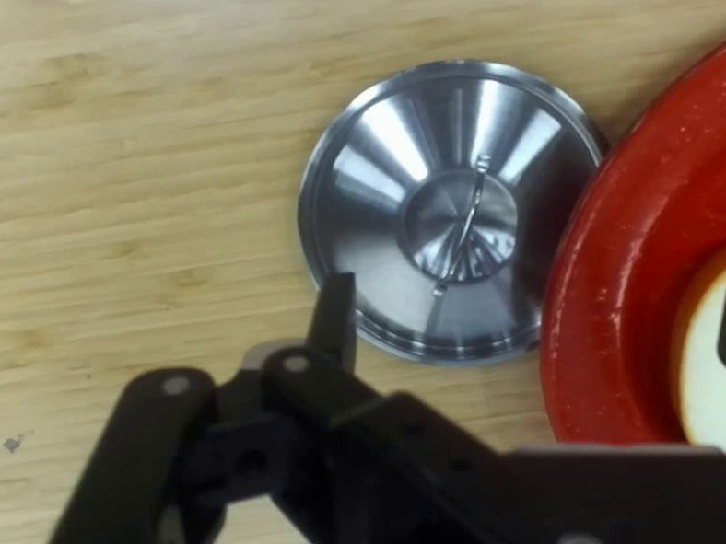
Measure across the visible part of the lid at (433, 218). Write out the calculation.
Real span ≈ 12.1 cm
Edge pixels: (388, 351), (487, 63)
Apparent span = √((487 - 388)² + (351 - 63)²) = 305 px
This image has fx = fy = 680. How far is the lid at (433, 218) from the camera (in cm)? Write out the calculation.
Distance from the camera = focal length × real span / apparent span = 680 × 12.1 / 305 = 27.0 cm
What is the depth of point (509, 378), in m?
0.289
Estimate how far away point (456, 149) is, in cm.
24.6
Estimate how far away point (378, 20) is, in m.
0.233
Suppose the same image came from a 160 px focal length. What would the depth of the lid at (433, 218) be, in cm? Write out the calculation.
Distance from the camera = focal length × real span / apparent span = 160 × 12.1 / 305 = 6.3 cm
